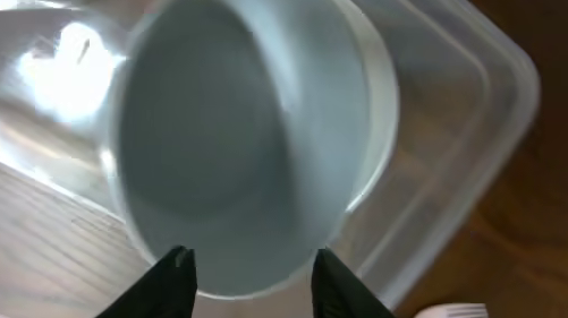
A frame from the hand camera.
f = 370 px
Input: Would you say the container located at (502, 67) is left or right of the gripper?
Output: Right.
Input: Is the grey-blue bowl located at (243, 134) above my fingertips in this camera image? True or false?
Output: True.
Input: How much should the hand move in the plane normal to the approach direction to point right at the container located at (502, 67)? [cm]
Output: 15.3 centimetres right, then 2.1 centimetres up.
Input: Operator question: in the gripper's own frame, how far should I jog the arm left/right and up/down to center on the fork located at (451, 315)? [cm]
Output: 14.8 centimetres right, then 15.5 centimetres down.
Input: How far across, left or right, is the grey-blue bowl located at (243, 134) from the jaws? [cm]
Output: 0.4 centimetres left.
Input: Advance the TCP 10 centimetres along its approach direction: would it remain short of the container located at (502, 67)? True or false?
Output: True.
